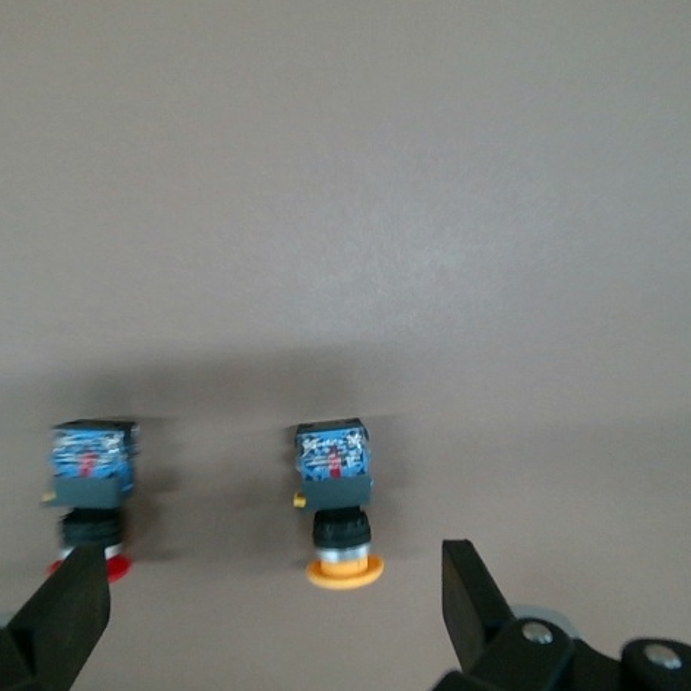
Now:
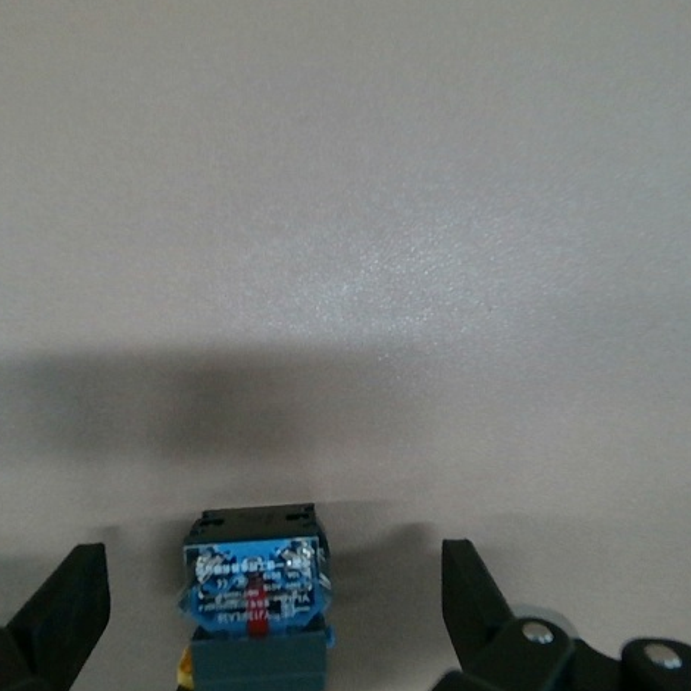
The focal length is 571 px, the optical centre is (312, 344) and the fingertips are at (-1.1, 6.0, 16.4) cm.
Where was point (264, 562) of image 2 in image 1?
[337, 440]
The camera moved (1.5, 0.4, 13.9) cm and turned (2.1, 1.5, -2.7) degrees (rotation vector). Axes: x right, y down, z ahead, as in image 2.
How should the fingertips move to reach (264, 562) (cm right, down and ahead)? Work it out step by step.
In image 1: (337, 440)
Lens distortion: small
Without the rotation = (337, 440) rotated by (-2.1, -1.5, 2.7) degrees = (317, 462)
Parallax in y = 462 - 562 = -100 px
Pixels from centre = 462 - 344 = 118 px
Depth = (focal length * move down - pixels from centre * move ahead) / parallax = (571 * 0.4 - 118 * 13.9) / (-100) = (228.4 - 1640.2) / (-100) = -1411.8 / (-100) = 14.1 cm
Right of the camera = (x - centre x) * depth / focal length = (264 - 312) * 14.1 / 571 = -1.2 cm
Down from the camera = (y - centre y) * depth / focal length = (562 - 344) * 14.1 / 571 = 5.4 cm
Offset = (right, down, depth) - fingertips = (-1.2, 5.4, 14.1) - (-1.1, 6.0, 16.4) = (-0.1, -0.6, -2.3) cm
Would the fingertips close on that exact spot? yes
